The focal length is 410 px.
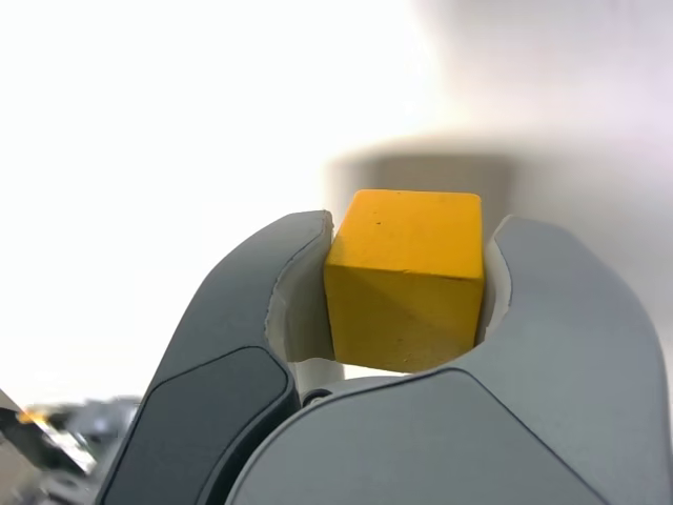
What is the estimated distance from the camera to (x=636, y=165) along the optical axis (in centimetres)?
15.3

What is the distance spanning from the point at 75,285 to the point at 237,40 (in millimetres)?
208

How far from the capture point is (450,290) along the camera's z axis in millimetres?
97

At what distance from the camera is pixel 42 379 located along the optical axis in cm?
37.1

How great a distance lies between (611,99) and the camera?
5.60 inches

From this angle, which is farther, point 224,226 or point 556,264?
point 224,226

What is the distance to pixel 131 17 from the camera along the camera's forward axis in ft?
0.531

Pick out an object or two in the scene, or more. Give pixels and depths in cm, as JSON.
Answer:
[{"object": "yellow cube", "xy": [405, 280], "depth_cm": 9.9}]

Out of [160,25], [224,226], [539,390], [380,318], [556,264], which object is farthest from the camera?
[224,226]

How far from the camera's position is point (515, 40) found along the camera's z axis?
0.453 ft

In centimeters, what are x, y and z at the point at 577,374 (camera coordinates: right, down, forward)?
(3.6, 1.8, 6.0)

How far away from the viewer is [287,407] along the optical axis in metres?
0.067

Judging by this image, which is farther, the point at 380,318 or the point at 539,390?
the point at 380,318

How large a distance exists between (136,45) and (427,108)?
0.122 meters

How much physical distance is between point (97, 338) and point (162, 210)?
0.502ft

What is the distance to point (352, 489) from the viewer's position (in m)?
0.050

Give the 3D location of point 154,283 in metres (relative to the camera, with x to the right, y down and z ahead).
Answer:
(-0.113, 0.019, 0.257)

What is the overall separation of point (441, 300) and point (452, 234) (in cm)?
1.9
